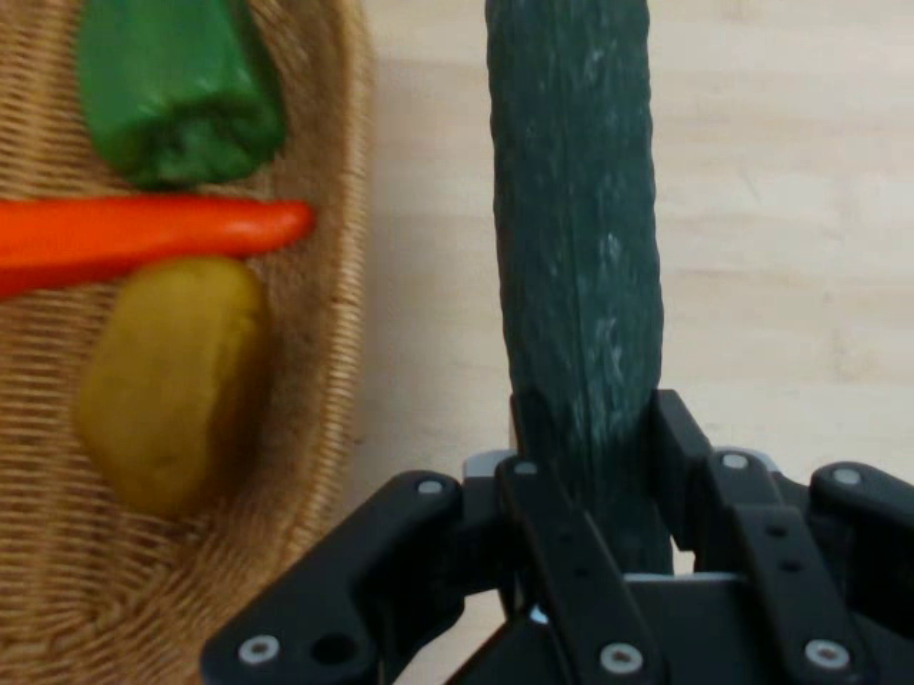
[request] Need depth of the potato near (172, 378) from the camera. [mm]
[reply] 283 millimetres.
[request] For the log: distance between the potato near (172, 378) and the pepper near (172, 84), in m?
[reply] 0.102 metres.
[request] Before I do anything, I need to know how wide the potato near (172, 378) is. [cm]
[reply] 5.9 centimetres.
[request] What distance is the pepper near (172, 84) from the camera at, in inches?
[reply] 11.8 inches.
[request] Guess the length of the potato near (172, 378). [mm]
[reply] 90 millimetres.
